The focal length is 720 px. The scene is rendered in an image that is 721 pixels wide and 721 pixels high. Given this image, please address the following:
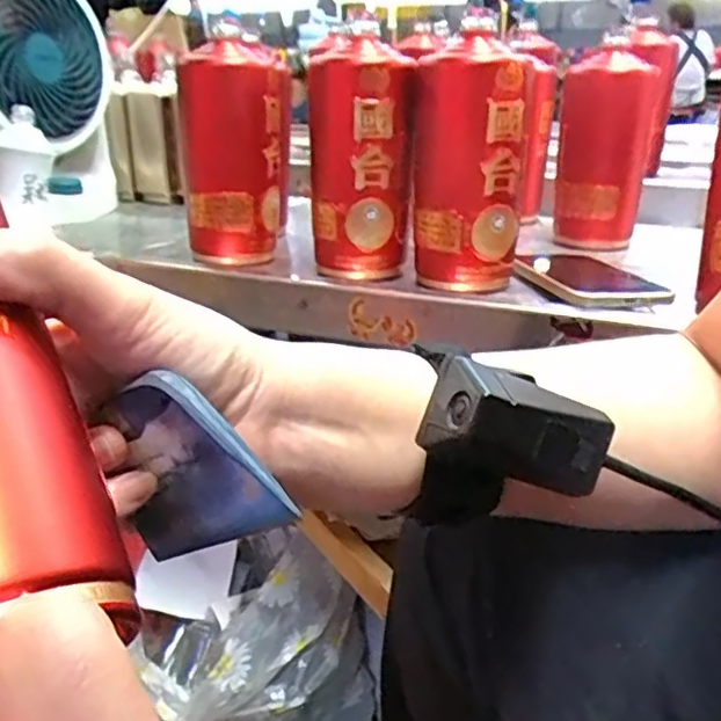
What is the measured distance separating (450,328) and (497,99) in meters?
0.16

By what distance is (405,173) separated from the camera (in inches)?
21.84

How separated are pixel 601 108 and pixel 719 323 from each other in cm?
41.7

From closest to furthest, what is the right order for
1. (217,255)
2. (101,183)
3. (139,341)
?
(139,341)
(217,255)
(101,183)

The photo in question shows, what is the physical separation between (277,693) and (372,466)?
1.884 feet

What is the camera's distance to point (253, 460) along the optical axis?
211mm

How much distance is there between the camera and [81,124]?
33.58 inches

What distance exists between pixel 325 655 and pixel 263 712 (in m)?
0.08

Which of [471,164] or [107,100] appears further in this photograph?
[107,100]

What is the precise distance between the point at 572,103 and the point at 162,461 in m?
0.59

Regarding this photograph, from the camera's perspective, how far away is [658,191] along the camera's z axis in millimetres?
865

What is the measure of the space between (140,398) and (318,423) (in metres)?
0.06

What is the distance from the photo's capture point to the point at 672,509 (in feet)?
0.99

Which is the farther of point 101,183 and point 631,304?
point 101,183

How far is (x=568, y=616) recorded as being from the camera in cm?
31.6

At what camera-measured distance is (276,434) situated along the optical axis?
0.25m

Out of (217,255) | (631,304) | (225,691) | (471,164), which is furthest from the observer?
(225,691)

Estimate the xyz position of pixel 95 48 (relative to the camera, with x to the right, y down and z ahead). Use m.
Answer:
(-0.325, -0.384, 0.886)

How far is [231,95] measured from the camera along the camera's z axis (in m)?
0.60

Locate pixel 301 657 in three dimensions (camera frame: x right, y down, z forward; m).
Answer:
(-0.061, 0.311, 0.755)

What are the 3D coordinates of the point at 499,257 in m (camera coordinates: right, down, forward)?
(0.104, -0.077, 0.540)

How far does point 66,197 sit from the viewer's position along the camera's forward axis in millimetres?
773

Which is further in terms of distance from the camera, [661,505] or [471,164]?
[471,164]
